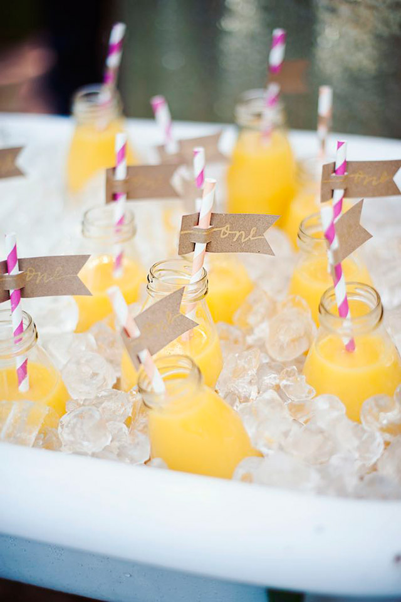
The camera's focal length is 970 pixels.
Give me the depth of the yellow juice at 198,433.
61.9 centimetres.
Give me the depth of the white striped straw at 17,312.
65.1 centimetres.
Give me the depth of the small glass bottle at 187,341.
67.9 centimetres.
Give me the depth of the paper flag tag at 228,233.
66.5 centimetres.
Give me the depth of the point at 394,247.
84.5 centimetres.
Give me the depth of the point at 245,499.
57.8 centimetres.
